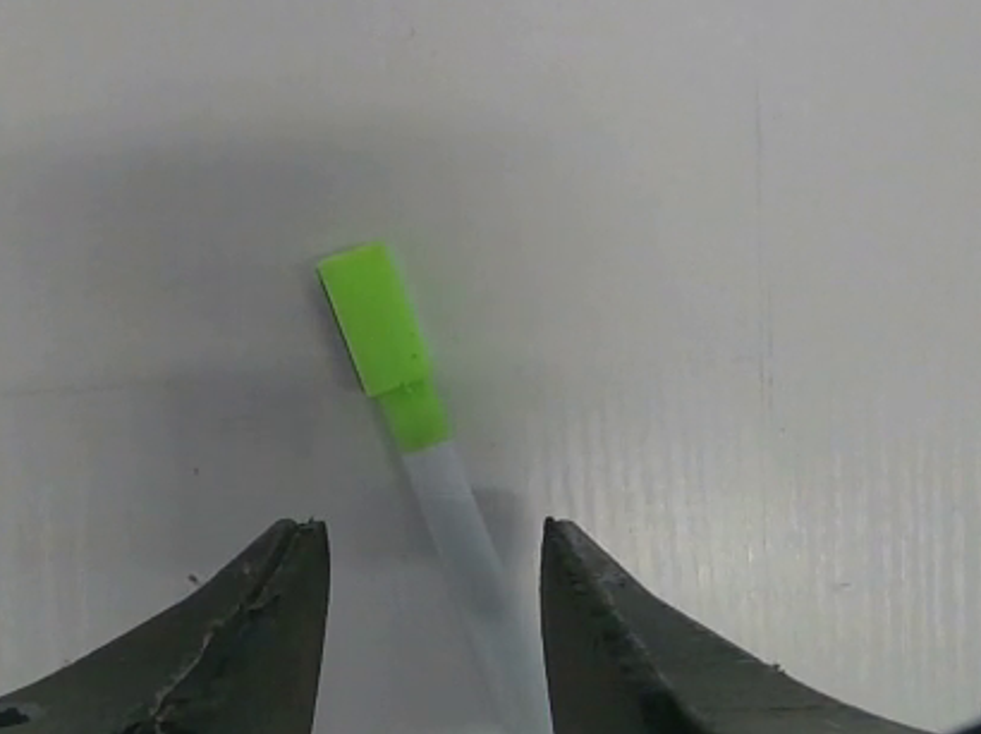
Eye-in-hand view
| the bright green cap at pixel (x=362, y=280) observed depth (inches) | 6 |
